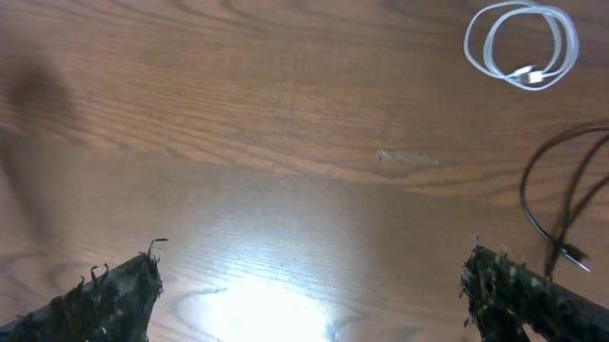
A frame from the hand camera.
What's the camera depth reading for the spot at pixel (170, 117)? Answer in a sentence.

Its depth is about 465 mm.

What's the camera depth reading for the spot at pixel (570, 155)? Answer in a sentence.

Its depth is about 393 mm.

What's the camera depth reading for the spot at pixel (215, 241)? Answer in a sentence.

Its depth is about 451 mm.

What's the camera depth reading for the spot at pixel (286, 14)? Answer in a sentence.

Its depth is about 445 mm.

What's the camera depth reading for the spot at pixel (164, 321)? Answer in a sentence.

Its depth is about 459 mm.

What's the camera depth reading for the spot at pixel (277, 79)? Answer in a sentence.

Its depth is about 445 mm.

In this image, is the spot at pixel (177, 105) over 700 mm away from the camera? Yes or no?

No.

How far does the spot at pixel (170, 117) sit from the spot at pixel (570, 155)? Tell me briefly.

Close to 551 mm.

